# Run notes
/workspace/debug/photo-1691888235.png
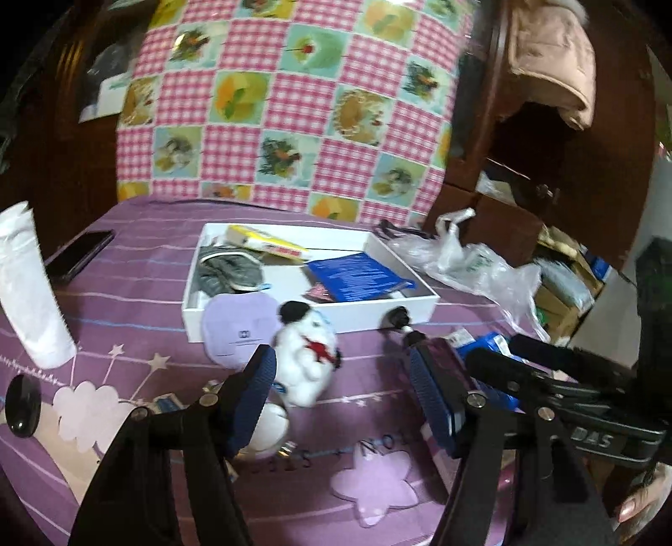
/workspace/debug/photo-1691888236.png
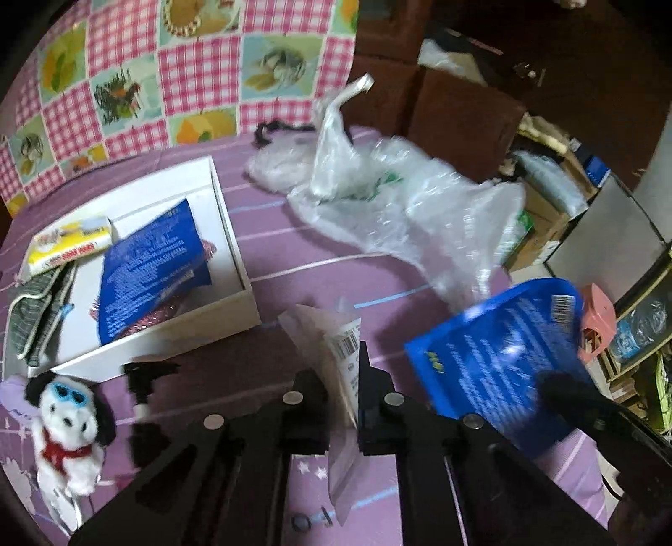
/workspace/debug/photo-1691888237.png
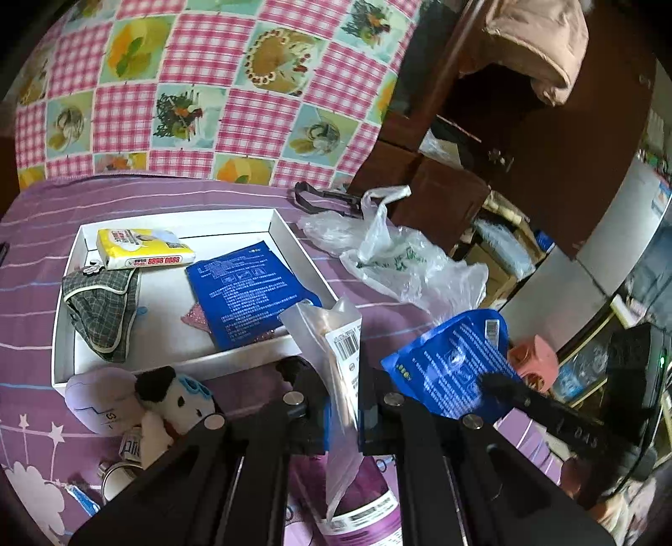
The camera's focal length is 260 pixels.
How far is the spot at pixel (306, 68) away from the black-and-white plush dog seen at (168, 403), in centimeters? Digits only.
45.3

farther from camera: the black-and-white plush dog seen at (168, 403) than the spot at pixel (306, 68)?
no

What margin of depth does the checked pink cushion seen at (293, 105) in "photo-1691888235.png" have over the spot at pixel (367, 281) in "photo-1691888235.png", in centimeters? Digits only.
10.9

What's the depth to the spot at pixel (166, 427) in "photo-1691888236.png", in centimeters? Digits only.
11.2

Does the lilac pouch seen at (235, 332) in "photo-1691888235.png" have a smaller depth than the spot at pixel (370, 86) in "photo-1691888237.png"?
yes

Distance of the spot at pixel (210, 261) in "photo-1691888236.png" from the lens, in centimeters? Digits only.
19.1

